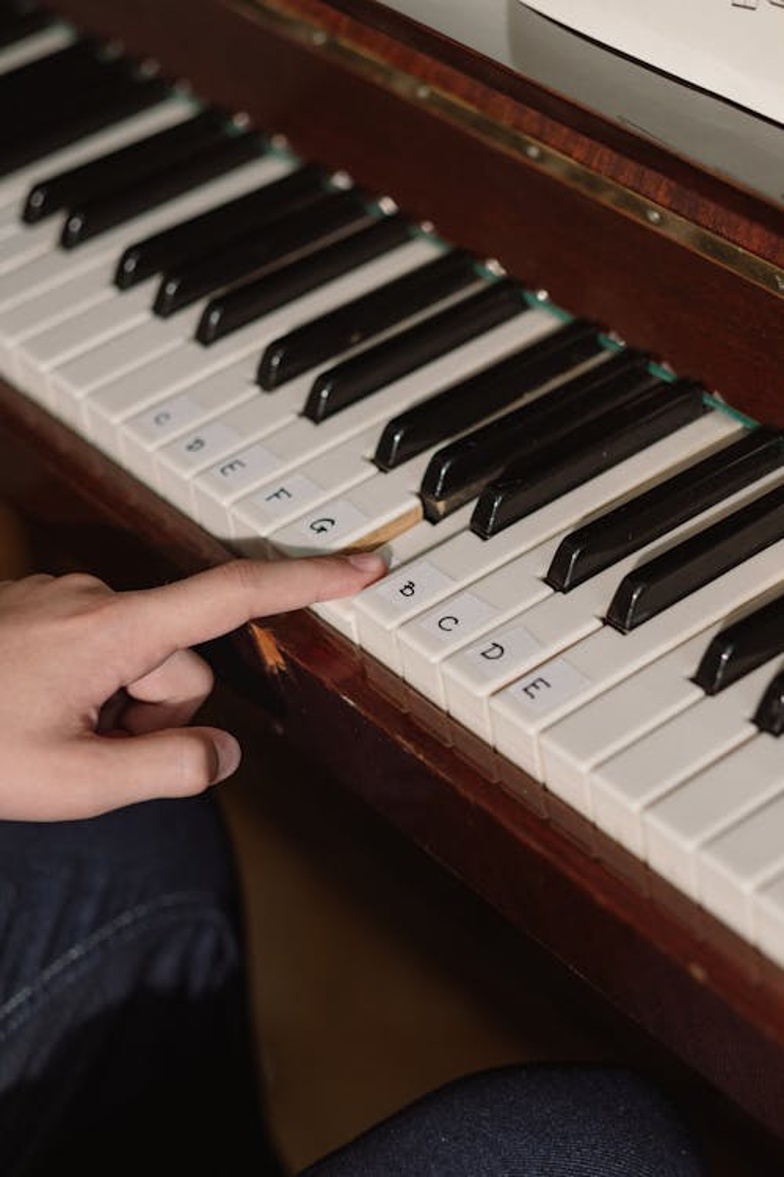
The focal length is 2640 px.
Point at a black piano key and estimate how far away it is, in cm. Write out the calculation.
Location: (584, 454)
Opposite edges: (471, 521), (700, 388)
Apparent span = √((700 − 471)² + (521 − 388)²) = 265 px
Physical span ≈ 8.3 cm
Depth = focal length × physical span / apparent span = 2640 × 8.3 / 265 = 82.7 cm
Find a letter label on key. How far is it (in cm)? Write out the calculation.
Location: (546, 688)
Opposite edges: (515, 702), (579, 672)
Apparent span = √((579 − 515)² + (702 − 672)²) = 71 px
Physical span ≈ 2.0 cm
Depth = focal length × physical span / apparent span = 2640 × 2.0 / 71 = 74.4 cm
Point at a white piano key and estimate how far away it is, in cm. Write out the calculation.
Location: (345, 422)
Opposite edges: (160, 485), (552, 325)
Apparent span = √((552 − 160)² + (485 − 325)²) = 423 px
Physical span ≈ 13.9 cm
Depth = focal length × physical span / apparent span = 2640 × 13.9 / 423 = 86.8 cm
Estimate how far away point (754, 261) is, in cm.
78.5
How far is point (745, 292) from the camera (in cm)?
79.4
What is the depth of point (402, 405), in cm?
87.0
